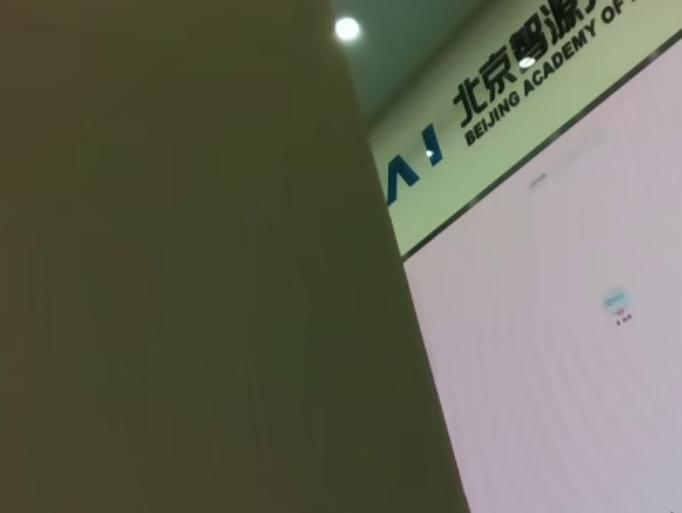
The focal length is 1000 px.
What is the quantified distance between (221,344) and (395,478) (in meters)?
0.126

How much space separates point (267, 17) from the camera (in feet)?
2.102

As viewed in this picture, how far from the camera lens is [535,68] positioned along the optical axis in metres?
7.194

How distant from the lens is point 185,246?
529 millimetres

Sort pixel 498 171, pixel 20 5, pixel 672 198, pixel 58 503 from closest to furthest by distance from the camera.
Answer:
pixel 58 503 < pixel 20 5 < pixel 672 198 < pixel 498 171

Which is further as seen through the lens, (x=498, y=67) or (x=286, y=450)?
(x=498, y=67)

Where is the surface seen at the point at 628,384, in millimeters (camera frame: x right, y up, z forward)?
(1710, -763, 5930)

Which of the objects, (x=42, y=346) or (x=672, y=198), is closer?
(x=42, y=346)

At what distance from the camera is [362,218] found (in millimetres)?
622

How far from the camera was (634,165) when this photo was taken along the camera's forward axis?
6.085 metres

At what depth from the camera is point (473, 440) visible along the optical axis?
6.948 metres

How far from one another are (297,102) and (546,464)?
610.0cm

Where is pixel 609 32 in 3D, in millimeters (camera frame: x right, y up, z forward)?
(1795, 1499, 6590)

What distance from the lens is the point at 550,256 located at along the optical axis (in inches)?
258.76

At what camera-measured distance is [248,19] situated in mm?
627

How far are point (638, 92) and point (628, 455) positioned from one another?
2223 millimetres

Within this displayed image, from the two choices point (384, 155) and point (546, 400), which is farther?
point (384, 155)

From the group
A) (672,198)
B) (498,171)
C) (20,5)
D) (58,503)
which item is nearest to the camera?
(58,503)

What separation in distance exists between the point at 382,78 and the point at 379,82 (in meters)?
0.051

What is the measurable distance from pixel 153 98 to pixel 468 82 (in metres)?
7.478

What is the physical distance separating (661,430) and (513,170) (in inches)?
86.40

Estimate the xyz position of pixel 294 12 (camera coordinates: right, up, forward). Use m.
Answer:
(-0.030, 0.160, 0.659)

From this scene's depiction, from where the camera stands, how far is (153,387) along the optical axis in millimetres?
487
